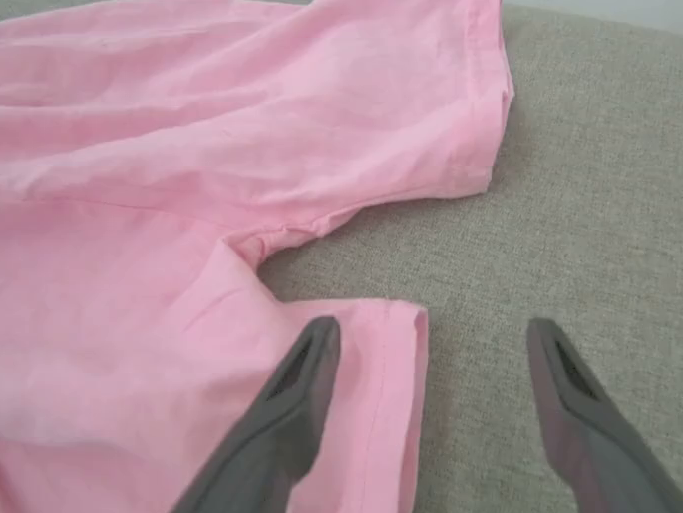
**Question:** Could you tell me how far apart the point at (x=195, y=318) and the leg hem at (x=395, y=388) really are?
**Answer:** Approximately 2.9 in.

**Question:** Give me the range from the camera to the point at (x=228, y=362).
**Answer:** Approximately 6.3 in.

**Question:** the camera and the leg hem at (x=395, y=388) more than 10 in apart?
**Answer:** Nope.

